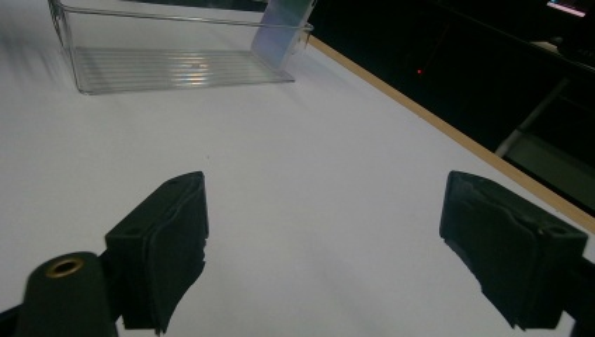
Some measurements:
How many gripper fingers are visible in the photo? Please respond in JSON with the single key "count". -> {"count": 2}
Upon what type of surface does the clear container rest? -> On a white tabletop
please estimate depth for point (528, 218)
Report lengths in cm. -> 6.6 centimeters
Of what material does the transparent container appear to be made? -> It appears to be made of clear plastic.
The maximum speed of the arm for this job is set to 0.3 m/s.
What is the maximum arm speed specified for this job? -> 0.3 m/s
